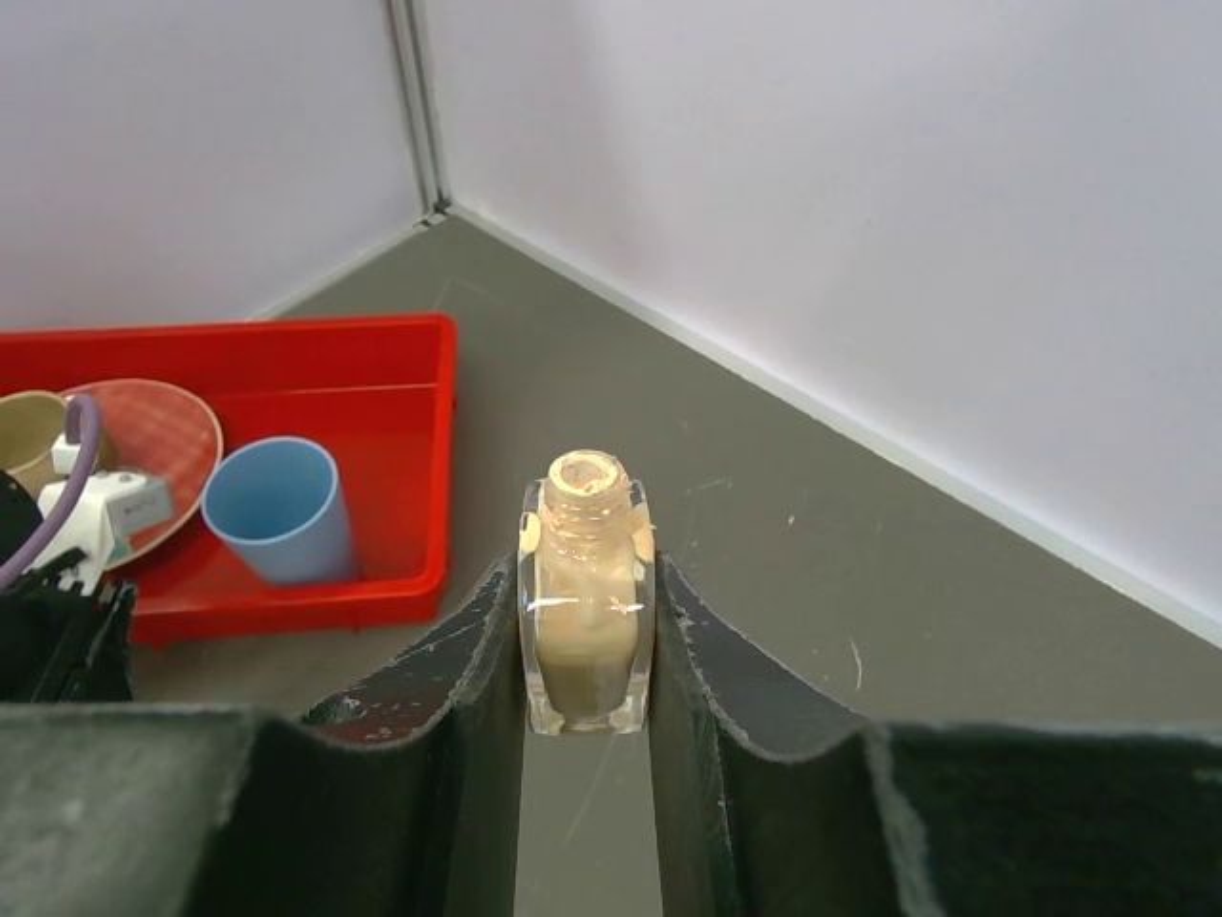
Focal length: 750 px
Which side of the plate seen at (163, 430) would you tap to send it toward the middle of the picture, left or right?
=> left
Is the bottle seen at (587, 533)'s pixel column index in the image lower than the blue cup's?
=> no
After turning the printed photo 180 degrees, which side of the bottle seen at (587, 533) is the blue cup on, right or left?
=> right
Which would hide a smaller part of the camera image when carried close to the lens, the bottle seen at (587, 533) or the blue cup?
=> the bottle
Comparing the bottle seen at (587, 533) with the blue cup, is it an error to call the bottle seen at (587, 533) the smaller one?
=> no
